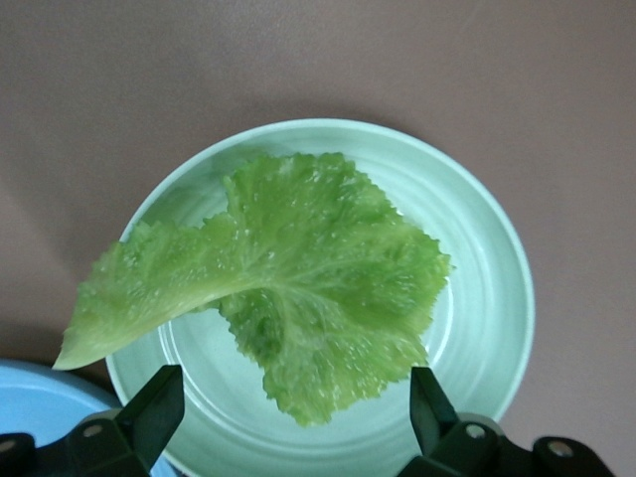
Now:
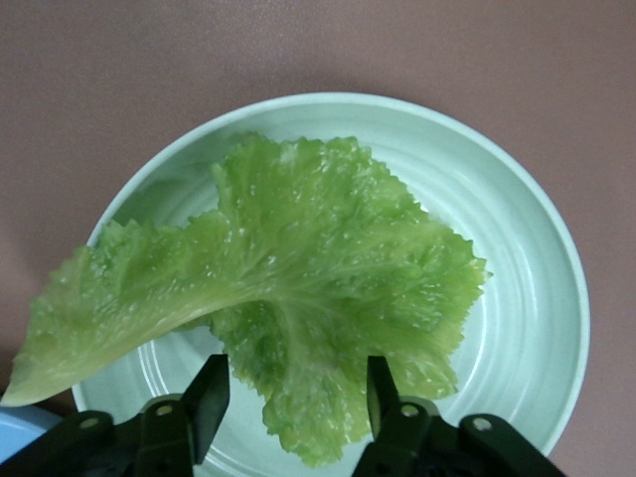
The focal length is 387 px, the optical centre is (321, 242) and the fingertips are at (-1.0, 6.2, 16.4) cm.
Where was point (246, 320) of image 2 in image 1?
[250, 304]
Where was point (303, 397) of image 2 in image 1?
[296, 368]
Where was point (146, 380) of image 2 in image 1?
[164, 353]
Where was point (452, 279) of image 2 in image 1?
[423, 272]
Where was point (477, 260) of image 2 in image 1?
[443, 256]
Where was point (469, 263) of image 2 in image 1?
[436, 258]
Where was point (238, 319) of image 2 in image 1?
[243, 303]
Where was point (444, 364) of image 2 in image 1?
[417, 342]
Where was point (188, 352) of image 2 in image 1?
[199, 330]
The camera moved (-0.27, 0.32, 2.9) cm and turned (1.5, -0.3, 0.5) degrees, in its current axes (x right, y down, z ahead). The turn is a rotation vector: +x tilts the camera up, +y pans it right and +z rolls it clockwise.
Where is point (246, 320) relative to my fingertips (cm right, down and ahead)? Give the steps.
In image 1: (250, 304)
Lens distortion: small
Corrected for the turn = (250, 304) rotated by (-1.5, 0.3, -0.5) degrees = (252, 315)
Shift in x = 252 − 246 = 6 px, too small to triangulate
Depth by eye ≈ 14.8 cm
Right of the camera = (x − centre x) × depth ÷ focal length = (246 − 321) × 14.8 ÷ 387 = -2.9 cm
Down from the camera = (y − centre y) × depth ÷ focal length = (320 − 242) × 14.8 ÷ 387 = 3.0 cm
Offset = (right, down, depth) − fingertips = (-2.9, 3.0, 14.8) − (-1.0, 6.2, 16.4) = (-1.9, -3.2, -1.6) cm
Would the fingertips close on that exact spot? no
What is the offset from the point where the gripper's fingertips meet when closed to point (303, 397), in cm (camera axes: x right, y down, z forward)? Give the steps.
In image 1: (296, 368)
Lens distortion: small
Corrected for the turn = (296, 368) rotated by (-1.5, 0.3, -0.5) degrees = (299, 379)
Shift in y = 379 − 397 = -18 px
Pixels from centre = 379 − 242 = 137 px
Depth = (focal length × move down − pixels from centre × move ahead) ÷ shift = (387 × 0.32 − 137 × 2.9) ÷ (-18) = (123.84 − 397.3) ÷ (-18) = -273.46 ÷ (-18) = 15.2 cm
Right of the camera = (x − centre x) × depth ÷ focal length = (303 − 321) × 15.2 ÷ 387 = -0.7 cm
Down from the camera = (y − centre y) × depth ÷ focal length = (397 − 242) × 15.2 ÷ 387 = 6.1 cm
Offset = (right, down, depth) − fingertips = (-0.7, 6.1, 15.2) − (-1.0, 6.2, 16.4) = (0.3, -0.1, -1.2) cm
Would the fingertips close on that exact spot? yes
